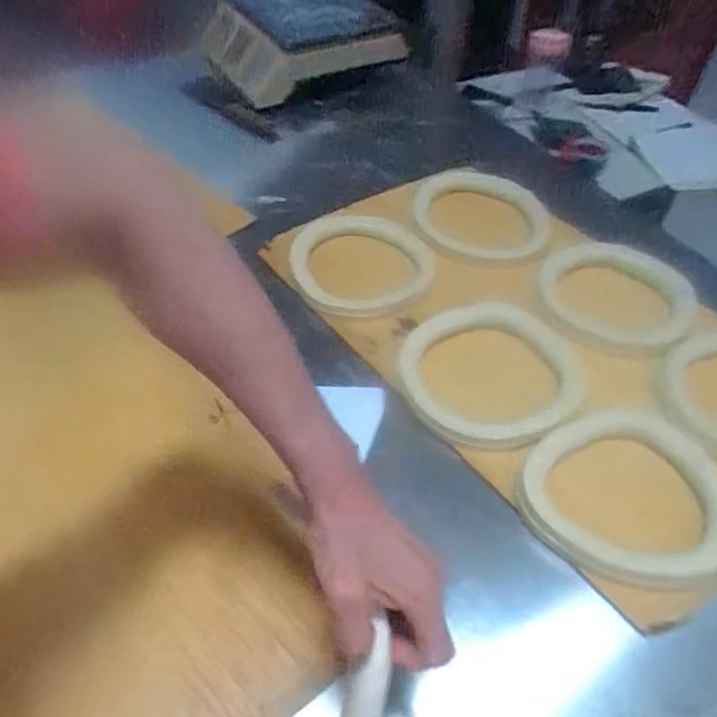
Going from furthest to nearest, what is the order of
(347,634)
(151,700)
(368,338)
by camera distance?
(368,338)
(151,700)
(347,634)

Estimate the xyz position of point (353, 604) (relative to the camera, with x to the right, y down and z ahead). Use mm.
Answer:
(-3, 142, 328)

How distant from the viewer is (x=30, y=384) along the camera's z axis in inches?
24.34

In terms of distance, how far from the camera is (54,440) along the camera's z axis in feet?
2.05

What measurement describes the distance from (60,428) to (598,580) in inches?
22.57

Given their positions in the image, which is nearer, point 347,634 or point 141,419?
point 347,634

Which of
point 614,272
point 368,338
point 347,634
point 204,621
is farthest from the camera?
point 614,272

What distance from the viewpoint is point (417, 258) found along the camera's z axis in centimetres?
96.7

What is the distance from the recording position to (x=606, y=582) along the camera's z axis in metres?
0.54

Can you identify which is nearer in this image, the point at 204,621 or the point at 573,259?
the point at 204,621

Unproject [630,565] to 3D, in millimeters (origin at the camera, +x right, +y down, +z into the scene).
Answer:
(253, 193, 541)

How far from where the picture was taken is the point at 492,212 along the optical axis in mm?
1219

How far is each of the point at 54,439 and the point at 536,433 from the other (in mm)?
534

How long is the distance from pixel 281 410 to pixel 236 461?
32.2 centimetres

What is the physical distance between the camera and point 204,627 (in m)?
0.50

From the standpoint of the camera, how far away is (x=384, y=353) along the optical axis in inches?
30.88

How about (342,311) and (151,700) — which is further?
(342,311)

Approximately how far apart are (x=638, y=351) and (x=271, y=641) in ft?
1.91

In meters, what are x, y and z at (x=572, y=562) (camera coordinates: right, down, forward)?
(0.204, 0.195, 0.553)

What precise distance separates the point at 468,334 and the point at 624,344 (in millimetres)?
205

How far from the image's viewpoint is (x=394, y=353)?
78.3 centimetres

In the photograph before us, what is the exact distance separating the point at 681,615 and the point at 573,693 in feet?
2.09

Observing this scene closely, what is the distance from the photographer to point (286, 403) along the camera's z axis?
36.0 centimetres
